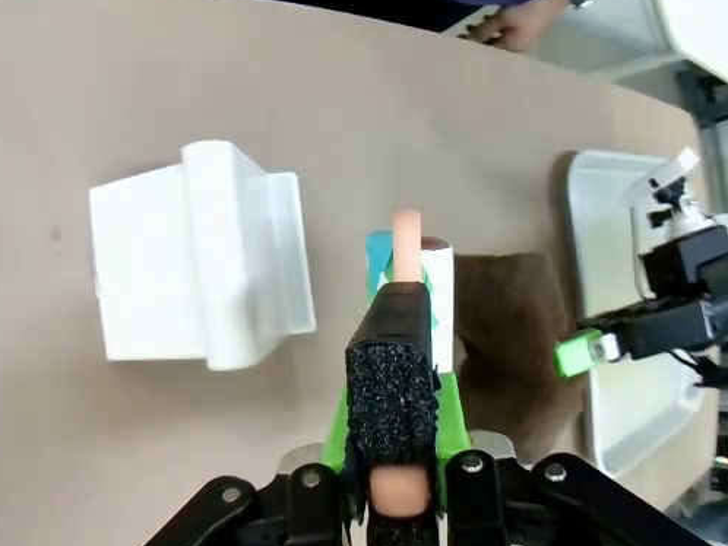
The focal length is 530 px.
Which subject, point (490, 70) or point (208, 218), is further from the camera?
point (490, 70)

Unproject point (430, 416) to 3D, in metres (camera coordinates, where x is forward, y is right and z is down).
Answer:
(0.116, 0.015, 0.033)

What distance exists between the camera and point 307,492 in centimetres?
10.0

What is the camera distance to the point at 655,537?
0.078 meters

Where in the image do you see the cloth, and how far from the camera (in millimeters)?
[512,337], 337 millimeters

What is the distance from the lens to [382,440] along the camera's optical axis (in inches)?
4.57

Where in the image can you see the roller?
(434, 289)

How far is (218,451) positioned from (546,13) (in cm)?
60.8

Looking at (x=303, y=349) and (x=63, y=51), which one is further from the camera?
(x=303, y=349)

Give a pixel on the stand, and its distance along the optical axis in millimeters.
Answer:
(198,270), 248 millimeters

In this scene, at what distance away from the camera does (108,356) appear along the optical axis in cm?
29.3

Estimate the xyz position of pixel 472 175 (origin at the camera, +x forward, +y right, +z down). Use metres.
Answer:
(0.461, 0.098, -0.087)

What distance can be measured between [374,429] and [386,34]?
38.4 cm

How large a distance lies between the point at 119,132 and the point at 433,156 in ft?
0.830

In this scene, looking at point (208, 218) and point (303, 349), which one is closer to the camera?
point (208, 218)

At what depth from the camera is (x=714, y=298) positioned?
299mm

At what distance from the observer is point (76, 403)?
28.1 centimetres

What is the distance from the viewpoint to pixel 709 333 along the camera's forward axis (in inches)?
11.39

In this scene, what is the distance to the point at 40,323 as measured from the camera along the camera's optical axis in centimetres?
27.2

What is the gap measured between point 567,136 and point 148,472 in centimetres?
52.0
